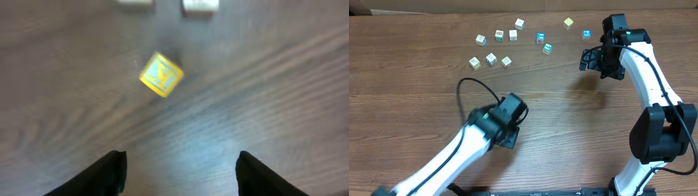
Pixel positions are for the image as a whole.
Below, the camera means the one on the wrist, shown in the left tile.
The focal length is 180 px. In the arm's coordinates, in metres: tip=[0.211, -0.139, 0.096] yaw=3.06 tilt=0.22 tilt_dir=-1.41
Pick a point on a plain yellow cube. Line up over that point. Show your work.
Plain yellow cube: pixel (161, 75)
Spot straight below the gripper: (179, 106)
Gap right in the image ≈ -0.016 m
Gap up in the image ≈ 0.039 m
Image right, in the arm's axes = (cos(yaw), sin(yaw)) = (cos(3.06), sin(3.06)) = (-0.997, 0.082)
Image up, in the arm's axes = (-sin(yaw), cos(yaw)) = (-0.082, -0.997)
Move = gap right × image right + gap up × image up = -0.016 × (-0.997, 0.082) + 0.039 × (-0.082, -0.997) = (0.013, -0.040) m
New position = tip + move = (0.211, -0.139) + (0.013, -0.040) = (0.224, -0.179) m
Distance to move = √(0.013² + (-0.040)²) = 0.042 m
Lined up already (within 0.02 m)? 0.042 ≥ 0.02, so no
